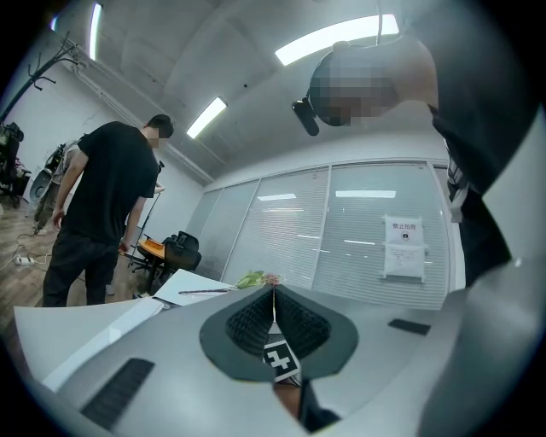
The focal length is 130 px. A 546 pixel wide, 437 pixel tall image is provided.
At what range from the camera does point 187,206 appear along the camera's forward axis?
103.70 inches

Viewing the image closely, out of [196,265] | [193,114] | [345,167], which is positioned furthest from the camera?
[193,114]

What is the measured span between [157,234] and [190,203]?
1.00 metres

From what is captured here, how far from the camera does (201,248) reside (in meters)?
1.86

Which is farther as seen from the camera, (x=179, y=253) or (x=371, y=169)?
(x=179, y=253)

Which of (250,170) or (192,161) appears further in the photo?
(192,161)

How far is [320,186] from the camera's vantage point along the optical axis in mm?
1108

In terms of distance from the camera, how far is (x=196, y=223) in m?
2.35

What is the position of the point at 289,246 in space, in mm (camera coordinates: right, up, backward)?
(138, -232, -1040)

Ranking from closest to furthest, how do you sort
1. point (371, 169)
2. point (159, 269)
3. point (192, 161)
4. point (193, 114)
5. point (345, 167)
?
point (371, 169), point (345, 167), point (159, 269), point (193, 114), point (192, 161)

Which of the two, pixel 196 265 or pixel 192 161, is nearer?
pixel 196 265

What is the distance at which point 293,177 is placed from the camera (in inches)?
53.22

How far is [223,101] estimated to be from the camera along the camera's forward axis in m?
1.17

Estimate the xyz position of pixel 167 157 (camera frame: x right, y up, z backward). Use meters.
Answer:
(-2.291, 1.323, -2.195)

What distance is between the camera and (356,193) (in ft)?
2.89

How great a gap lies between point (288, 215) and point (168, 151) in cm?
288.7

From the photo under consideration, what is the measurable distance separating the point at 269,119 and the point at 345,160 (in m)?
1.49

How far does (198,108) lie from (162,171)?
1457 millimetres

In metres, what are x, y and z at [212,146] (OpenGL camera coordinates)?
(-1.401, 1.679, -2.629)

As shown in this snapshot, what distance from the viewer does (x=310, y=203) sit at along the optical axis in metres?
1.09

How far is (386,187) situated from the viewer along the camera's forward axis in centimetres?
75.4

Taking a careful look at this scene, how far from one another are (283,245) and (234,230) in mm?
763

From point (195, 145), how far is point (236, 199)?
6.410ft
